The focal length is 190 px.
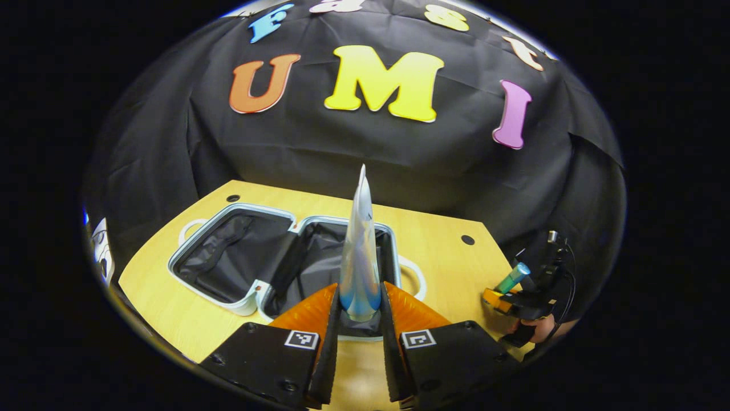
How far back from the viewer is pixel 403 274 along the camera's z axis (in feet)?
1.241

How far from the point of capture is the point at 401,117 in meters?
0.481

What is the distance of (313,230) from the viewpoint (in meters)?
0.428

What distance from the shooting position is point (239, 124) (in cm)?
52.0

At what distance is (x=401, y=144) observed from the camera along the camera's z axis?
525 millimetres

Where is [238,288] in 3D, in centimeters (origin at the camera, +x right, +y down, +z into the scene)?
(-22.4, 16.4, 23.3)

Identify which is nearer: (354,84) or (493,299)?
(493,299)

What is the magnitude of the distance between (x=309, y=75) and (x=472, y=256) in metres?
0.829

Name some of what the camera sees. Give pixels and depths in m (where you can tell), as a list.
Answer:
- flat tube (359, 251): 0.104 m
- open suitcase (228, 217): 0.388 m
- wooden table (445, 262): 0.427 m
- small bottle (512, 278)

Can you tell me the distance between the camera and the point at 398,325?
7.7 cm

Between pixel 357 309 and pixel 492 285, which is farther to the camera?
pixel 492 285

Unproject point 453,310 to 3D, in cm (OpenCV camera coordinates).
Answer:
(18.9, 25.0, 29.4)

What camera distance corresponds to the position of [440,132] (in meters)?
0.486

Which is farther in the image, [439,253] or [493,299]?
[439,253]

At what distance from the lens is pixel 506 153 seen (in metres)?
0.469

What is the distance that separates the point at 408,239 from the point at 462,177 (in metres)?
0.310

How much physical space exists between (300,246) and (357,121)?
0.435 metres

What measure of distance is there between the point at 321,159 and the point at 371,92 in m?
0.301
